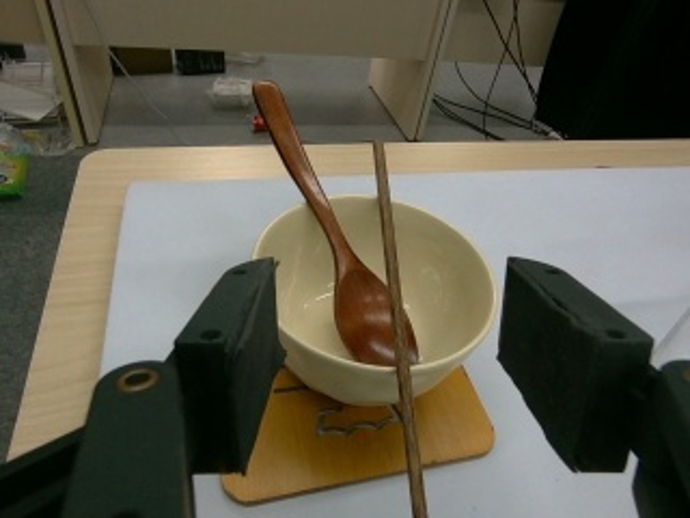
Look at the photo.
camera distance difference the point at (408, 104) vs the cream bowl at (458, 292) (mm) = 1640
camera depth of the point at (376, 320) (mm) = 243
farthest of the point at (563, 33) and the point at (456, 320) = point at (563, 33)
shallower of the point at (397, 467) and the point at (33, 212) = point at (397, 467)
